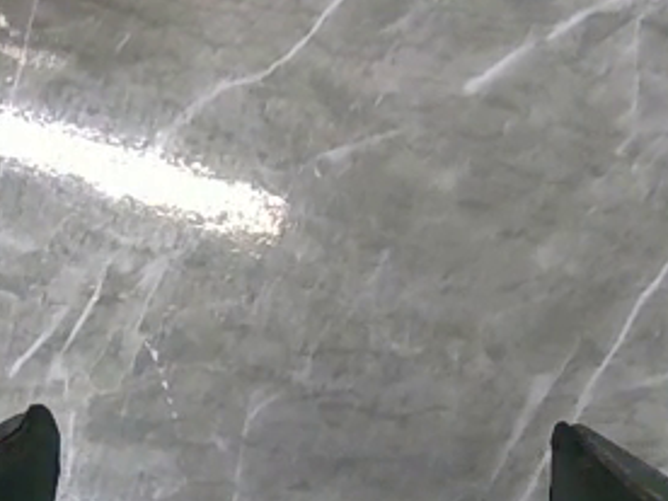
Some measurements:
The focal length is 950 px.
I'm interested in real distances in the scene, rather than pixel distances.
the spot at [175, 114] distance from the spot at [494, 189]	9.3 centimetres
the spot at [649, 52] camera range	28.1 centimetres
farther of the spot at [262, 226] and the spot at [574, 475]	the spot at [262, 226]
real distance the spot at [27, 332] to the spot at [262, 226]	7.1 centimetres
